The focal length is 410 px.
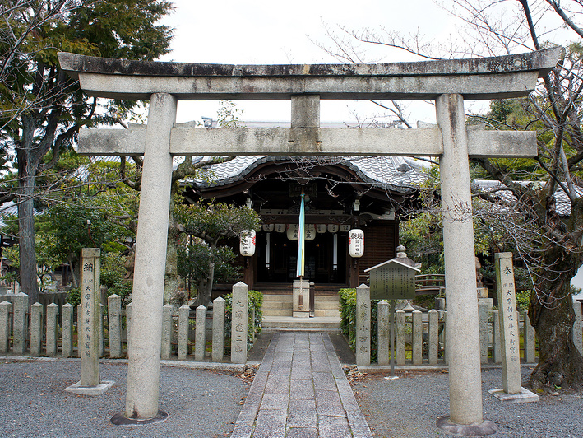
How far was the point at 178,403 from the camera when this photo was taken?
16.6 feet

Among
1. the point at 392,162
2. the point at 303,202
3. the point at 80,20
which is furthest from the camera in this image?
the point at 392,162

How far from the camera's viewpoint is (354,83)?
4611 millimetres

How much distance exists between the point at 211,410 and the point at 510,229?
416cm

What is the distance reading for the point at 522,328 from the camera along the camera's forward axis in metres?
7.43

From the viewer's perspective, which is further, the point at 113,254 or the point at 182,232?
the point at 113,254

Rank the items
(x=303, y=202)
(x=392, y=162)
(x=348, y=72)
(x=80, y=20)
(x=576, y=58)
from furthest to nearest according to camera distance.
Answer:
(x=392, y=162)
(x=303, y=202)
(x=80, y=20)
(x=576, y=58)
(x=348, y=72)

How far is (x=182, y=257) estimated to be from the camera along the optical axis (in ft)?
34.5

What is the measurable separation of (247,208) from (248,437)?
7.24m

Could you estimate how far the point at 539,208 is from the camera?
5595 mm

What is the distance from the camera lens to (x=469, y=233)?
4362 millimetres

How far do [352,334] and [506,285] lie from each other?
3295 millimetres

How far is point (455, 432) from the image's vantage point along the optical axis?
4.14 metres

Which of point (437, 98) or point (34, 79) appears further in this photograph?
point (34, 79)

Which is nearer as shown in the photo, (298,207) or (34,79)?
(34,79)

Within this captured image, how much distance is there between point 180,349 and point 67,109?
7171 mm

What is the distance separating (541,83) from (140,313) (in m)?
6.37

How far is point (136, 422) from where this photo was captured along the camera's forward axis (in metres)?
4.36

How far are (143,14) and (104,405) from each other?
29.9 feet

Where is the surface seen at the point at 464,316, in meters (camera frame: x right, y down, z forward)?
(1.83, 1.03, 4.24)

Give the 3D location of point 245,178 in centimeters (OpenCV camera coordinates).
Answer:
(-134, -119, 1189)

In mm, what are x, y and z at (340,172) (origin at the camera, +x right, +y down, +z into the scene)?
(1442, -1351, 11762)

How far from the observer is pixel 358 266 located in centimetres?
1341
